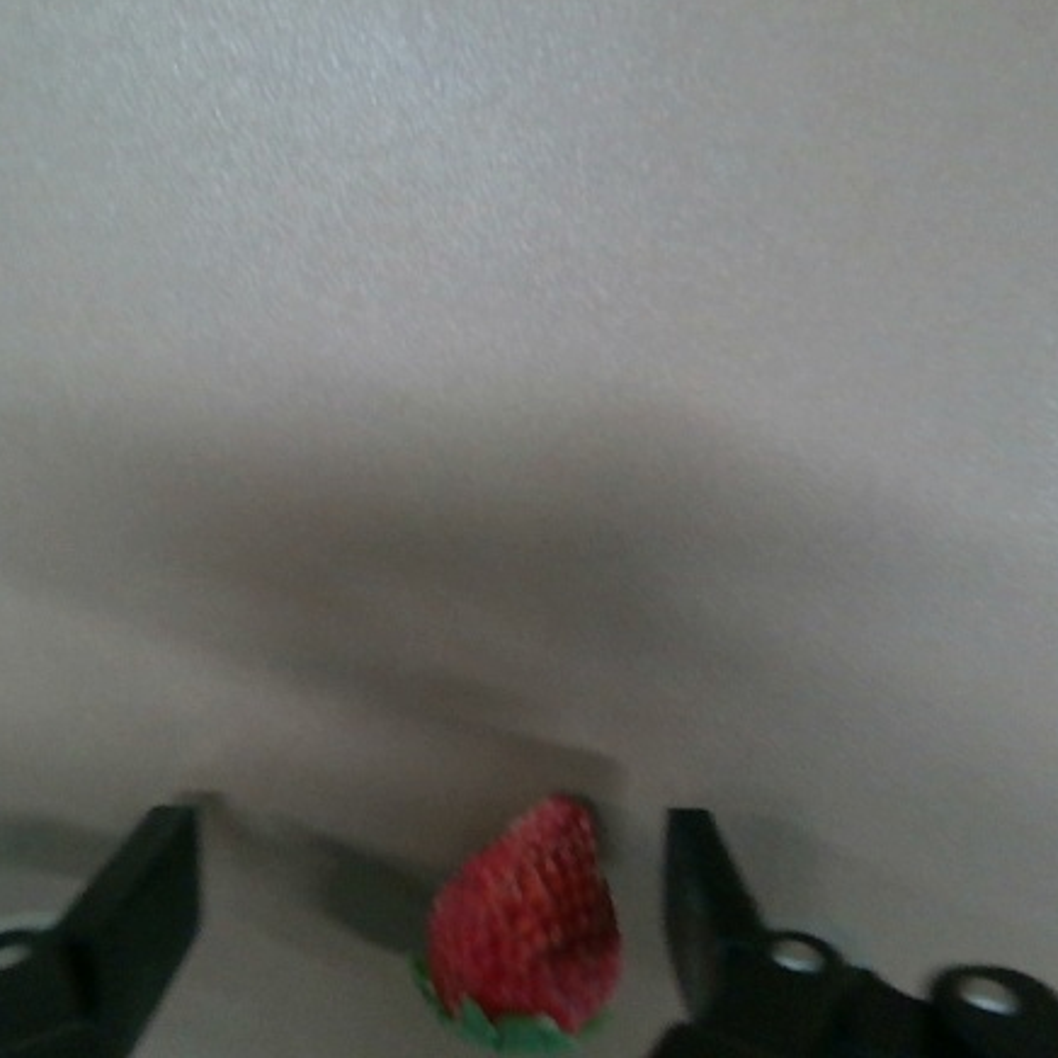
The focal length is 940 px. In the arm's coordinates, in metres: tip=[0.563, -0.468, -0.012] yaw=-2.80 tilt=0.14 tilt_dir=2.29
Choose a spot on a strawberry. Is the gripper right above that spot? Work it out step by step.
Strawberry: at (522, 971)
Going straight down, the gripper lands at: (431, 841)
Gap right in the picture ≈ 0.014 m
Gap up in the picture ≈ -0.001 m
Picture right, in the arm's axes = (cos(yaw), sin(yaw)) = (cos(-2.80), sin(-2.80)) = (-0.942, -0.335)
Picture up, in the arm's axes = (-sin(yaw), cos(yaw)) = (0.335, -0.942)
Move = gap right × picture right + gap up × picture up = 0.014 × (-0.942, -0.335) + (-0.001) × (0.335, -0.942) = (-0.014, -0.004) m
Target = tip + move = (0.563, -0.468) + (-0.014, -0.004) = (0.549, -0.472) m
Length of the move = √((-0.014)² + (-0.004)²) = 0.015 m
Lined up (within 0.02 m)? 0.015 < 0.02, so yes
